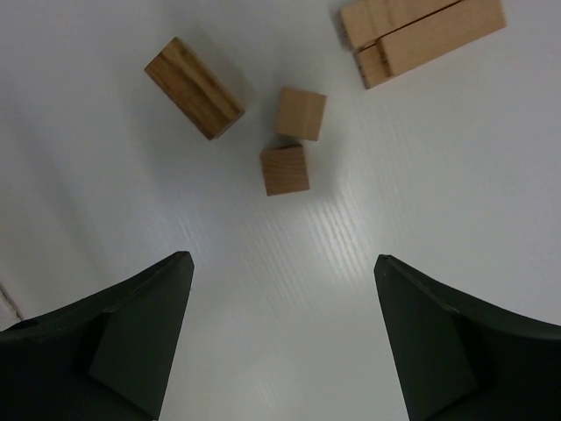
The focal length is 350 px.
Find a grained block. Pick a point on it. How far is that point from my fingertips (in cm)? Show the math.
Where the fingertips would meet: pixel (280, 265), depth: about 14.9 cm
Grained block: pixel (176, 69), depth: about 21.2 cm
Ahead = object depth - fingertip depth = 21.2 - 14.9 = 6.3 cm
Right of the fingertips: about -6.6 cm
Down from the fingertips: about -11.1 cm
Straight-line distance = sqrt(ahead^2 + right^2 + down^2) = sqrt(6.3^2 + (-6.6)^2 + (-11.1)^2) = 14.4 cm
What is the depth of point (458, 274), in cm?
28.4
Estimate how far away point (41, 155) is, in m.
0.251
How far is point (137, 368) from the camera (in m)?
0.098
